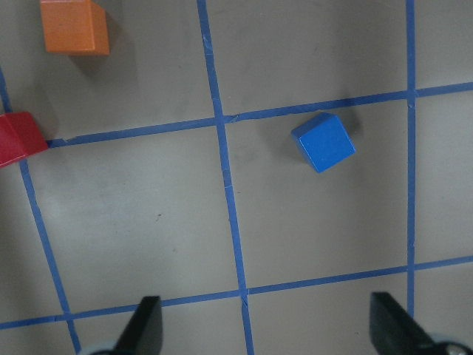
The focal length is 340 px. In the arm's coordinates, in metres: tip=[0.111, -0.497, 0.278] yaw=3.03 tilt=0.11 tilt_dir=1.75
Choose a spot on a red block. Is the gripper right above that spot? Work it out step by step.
Red block: at (22, 140)
Where the gripper would land: (241, 180)
Gap right in the image ≈ -0.239 m
Gap up in the image ≈ 0.060 m
Image right, in the arm's axes = (cos(yaw), sin(yaw)) = (cos(3.03), sin(3.03)) = (-0.994, 0.111)
Image up, in the arm's axes = (-sin(yaw), cos(yaw)) = (-0.111, -0.994)
Move = gap right × image right + gap up × image up = -0.239 × (-0.994, 0.111) + 0.060 × (-0.111, -0.994) = (0.231, -0.086) m
New position = tip + move = (0.111, -0.497) + (0.231, -0.086) = (0.342, -0.583) m
Length of the move = √(0.231² + (-0.086)²) = 0.246 m
Lined up (within 0.02 m)? 0.246 ≥ 0.02, so no
